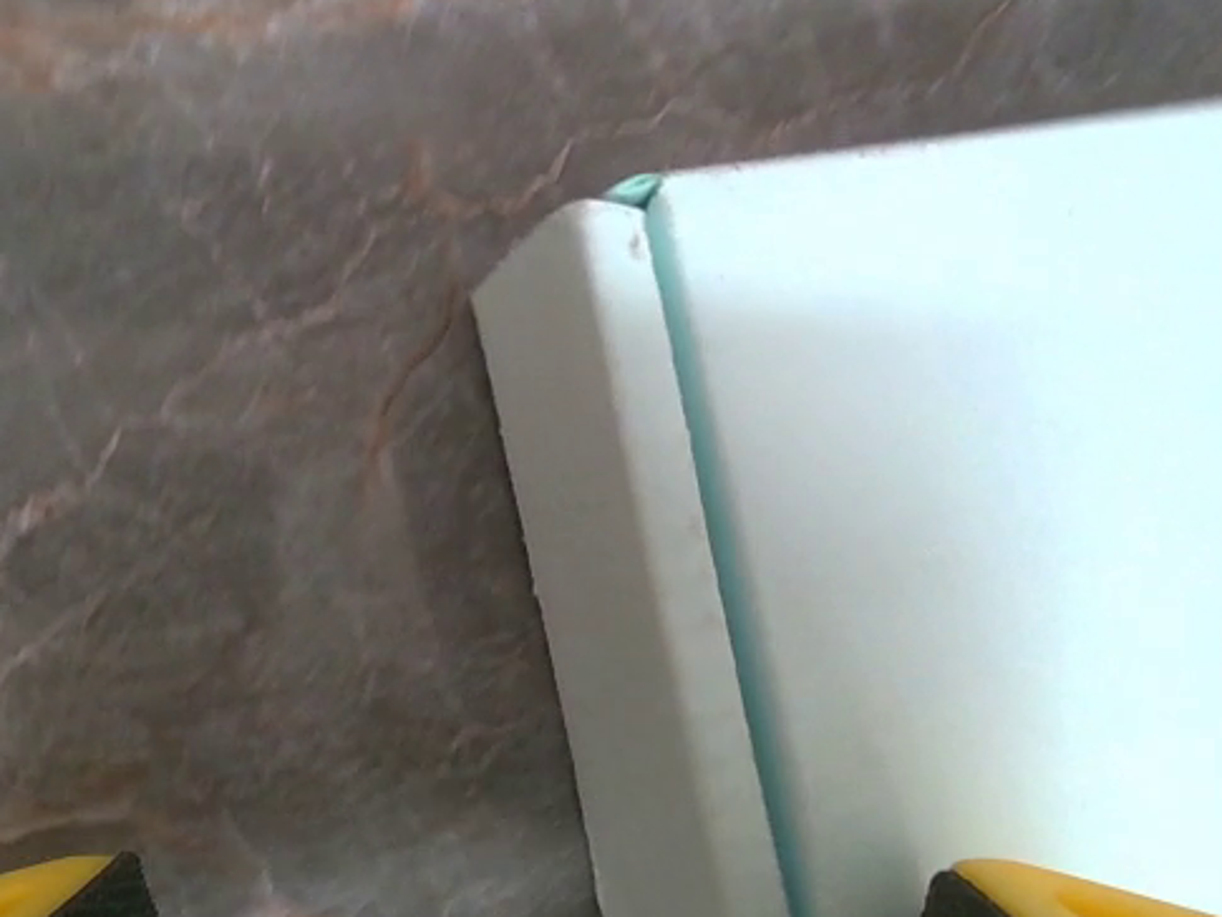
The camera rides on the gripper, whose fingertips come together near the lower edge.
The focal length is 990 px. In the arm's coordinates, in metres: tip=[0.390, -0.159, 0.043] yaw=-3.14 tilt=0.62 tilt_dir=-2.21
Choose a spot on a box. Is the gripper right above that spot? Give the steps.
Box: pixel (1014, 510)
Going straight down, the gripper lands at: (438, 829)
Error right in the image ~ 0.050 m
Error up in the image ~ 0.037 m
Image right, in the arm's axes = (cos(yaw), sin(yaw)) = (cos(-3.14), sin(-3.14)) = (-1.000, -0.002)
Image up, in the arm's axes = (-sin(yaw), cos(yaw)) = (0.002, -1.000)
Move = error right * image right + error up * image up = 0.050 * (-1.000, -0.002) + 0.037 * (0.002, -1.000) = (-0.050, -0.037) m
New position = tip + move = (0.390, -0.159) + (-0.050, -0.037) = (0.340, -0.196) m
Length of the move = sqrt((-0.050)**2 + (-0.037)**2) = 0.062 m
Lined up (within 0.02 m)? 0.062 >= 0.02, so no
